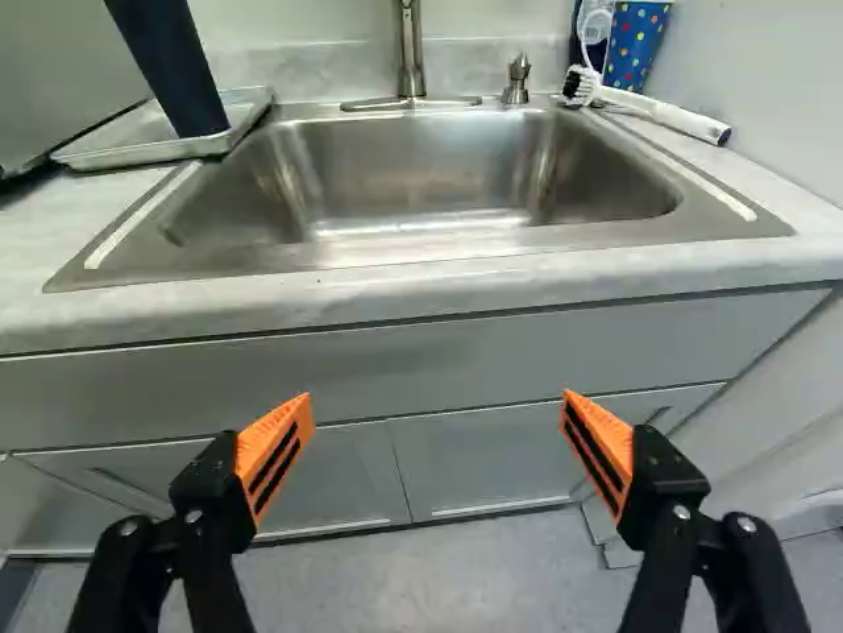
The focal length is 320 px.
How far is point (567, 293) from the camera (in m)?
0.25
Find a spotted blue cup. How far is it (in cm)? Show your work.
Position in the image: (639, 23)
Opposite edges: (610, 38), (657, 47)
Apparent span = √((657 − 610)² + (47 − 38)²) = 48 px
Real span ≈ 7.5 cm
Distance = focal length × real span / apparent span = 320 × 7.5 / 48 = 50.0 cm
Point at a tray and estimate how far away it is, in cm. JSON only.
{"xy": [153, 145], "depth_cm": 38.2}
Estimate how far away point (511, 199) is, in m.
0.66
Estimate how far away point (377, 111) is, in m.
0.56
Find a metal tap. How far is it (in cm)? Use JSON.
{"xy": [411, 95], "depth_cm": 55.4}
